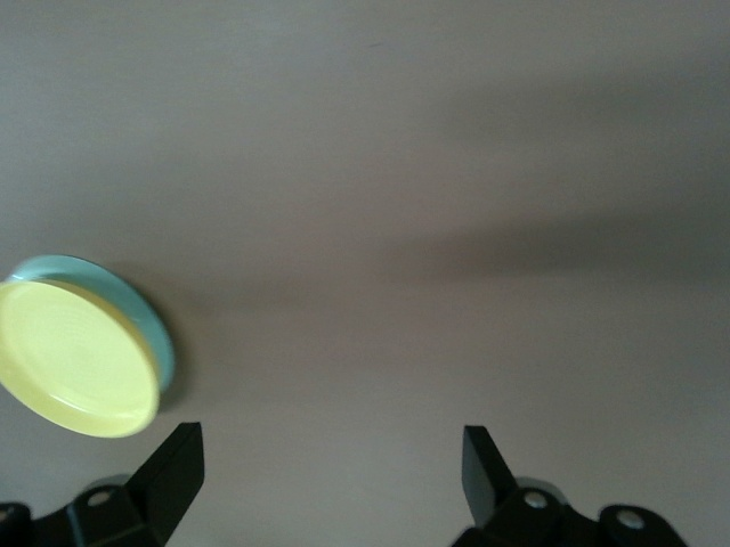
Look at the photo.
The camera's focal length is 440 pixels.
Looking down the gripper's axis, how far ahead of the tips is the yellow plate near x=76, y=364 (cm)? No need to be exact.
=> 27 cm
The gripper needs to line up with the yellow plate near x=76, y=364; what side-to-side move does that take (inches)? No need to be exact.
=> 11 in left
